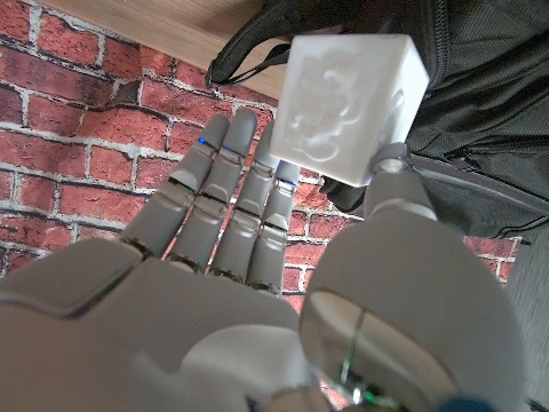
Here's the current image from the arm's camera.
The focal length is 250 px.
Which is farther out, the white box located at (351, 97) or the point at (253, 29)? the point at (253, 29)
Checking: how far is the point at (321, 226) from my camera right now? 26.5 inches
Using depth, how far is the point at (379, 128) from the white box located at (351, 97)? 0.6 inches
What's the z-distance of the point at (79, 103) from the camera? 18.7 inches
